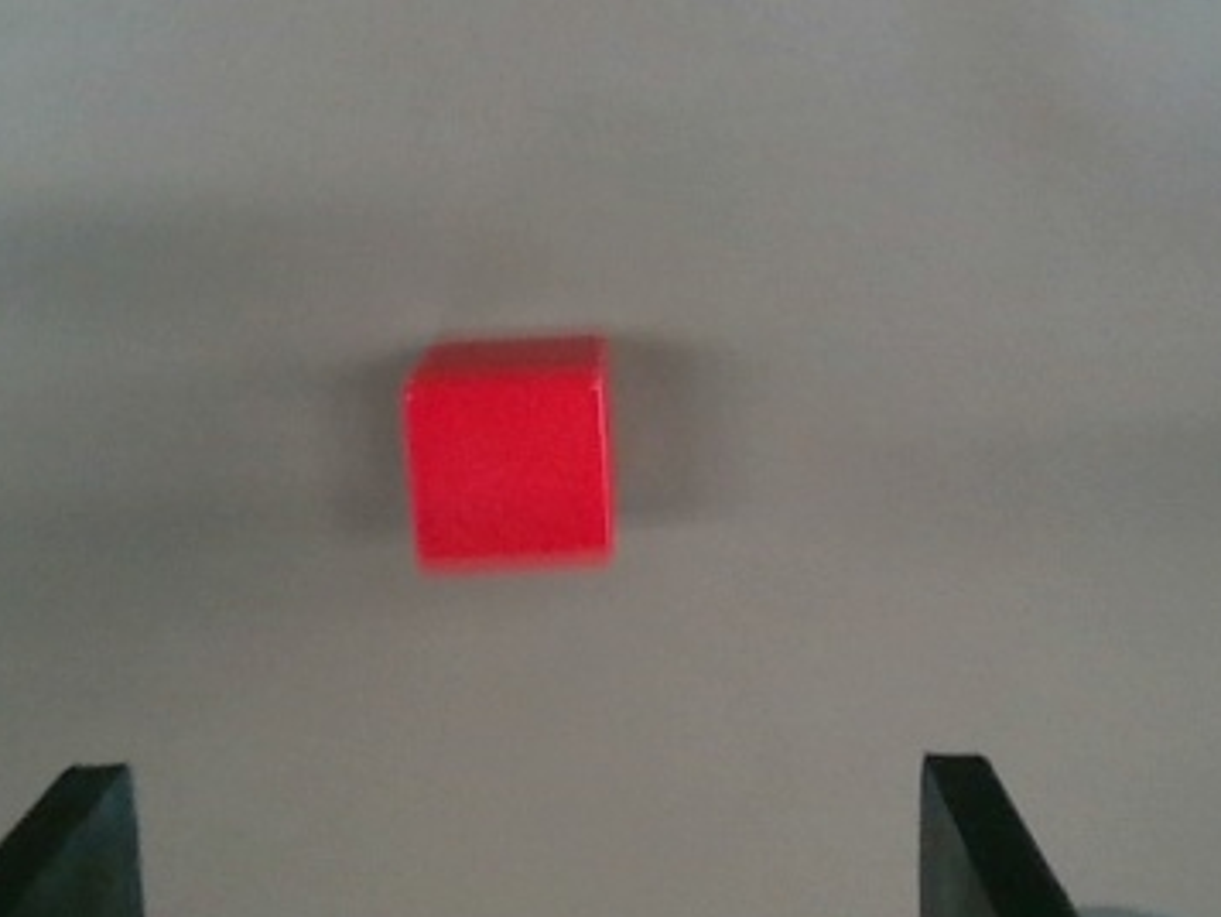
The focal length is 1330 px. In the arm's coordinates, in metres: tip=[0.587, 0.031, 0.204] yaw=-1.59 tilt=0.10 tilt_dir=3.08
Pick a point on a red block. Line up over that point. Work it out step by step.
Red block: pixel (507, 415)
Spot straight below the gripper: (579, 418)
Gap right in the picture ≈ -0.017 m
Gap up in the picture ≈ 0.001 m
Picture right, in the arm's axes = (cos(yaw), sin(yaw)) = (cos(-1.59), sin(-1.59)) = (-0.019, -1.000)
Picture up, in the arm's axes = (-sin(yaw), cos(yaw)) = (1.000, -0.019)
Move = gap right × picture right + gap up × picture up = -0.017 × (-0.019, -1.000) + 0.001 × (1.000, -0.019) = (0.001, 0.017) m
New position = tip + move = (0.587, 0.031) + (0.001, 0.017) = (0.588, 0.048) m
Distance to move = √(0.001² + 0.017²) = 0.017 m
Lined up before moving (within 0.02 m)? 0.017 < 0.02, so yes
